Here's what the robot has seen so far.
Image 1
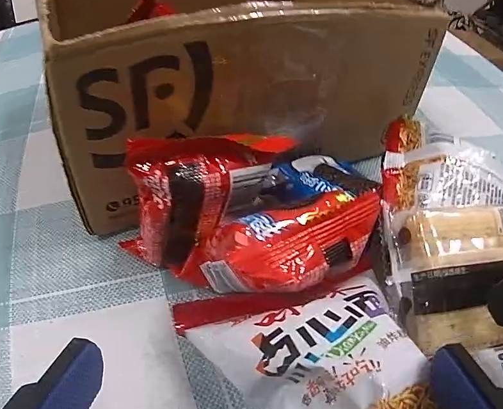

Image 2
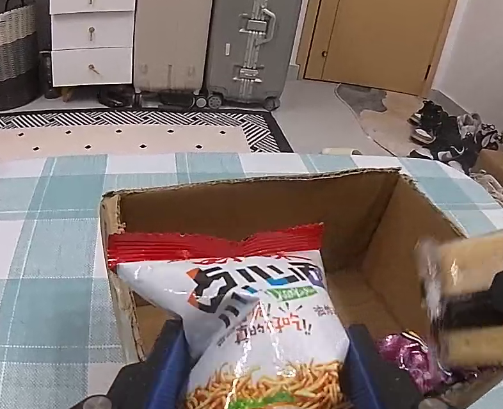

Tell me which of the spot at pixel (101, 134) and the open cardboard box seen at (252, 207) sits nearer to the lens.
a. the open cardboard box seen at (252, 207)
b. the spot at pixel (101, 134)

a. the open cardboard box seen at (252, 207)

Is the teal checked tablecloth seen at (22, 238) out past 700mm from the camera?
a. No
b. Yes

a. No

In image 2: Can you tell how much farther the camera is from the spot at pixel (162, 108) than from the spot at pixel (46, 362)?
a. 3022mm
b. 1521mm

b. 1521mm

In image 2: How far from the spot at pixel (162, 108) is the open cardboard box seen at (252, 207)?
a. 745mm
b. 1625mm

b. 1625mm

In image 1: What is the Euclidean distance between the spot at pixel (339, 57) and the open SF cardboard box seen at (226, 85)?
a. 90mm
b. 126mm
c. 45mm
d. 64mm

d. 64mm

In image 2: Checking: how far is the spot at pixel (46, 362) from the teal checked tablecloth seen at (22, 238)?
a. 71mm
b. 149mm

b. 149mm

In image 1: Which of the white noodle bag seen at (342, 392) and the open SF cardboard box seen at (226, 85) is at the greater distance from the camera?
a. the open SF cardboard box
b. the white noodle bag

a. the open SF cardboard box

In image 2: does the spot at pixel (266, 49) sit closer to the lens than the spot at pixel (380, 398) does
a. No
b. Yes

a. No

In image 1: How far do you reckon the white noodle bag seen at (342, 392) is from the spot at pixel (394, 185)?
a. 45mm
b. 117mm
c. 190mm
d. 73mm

b. 117mm

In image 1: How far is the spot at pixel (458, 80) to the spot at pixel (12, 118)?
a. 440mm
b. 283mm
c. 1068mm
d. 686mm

a. 440mm

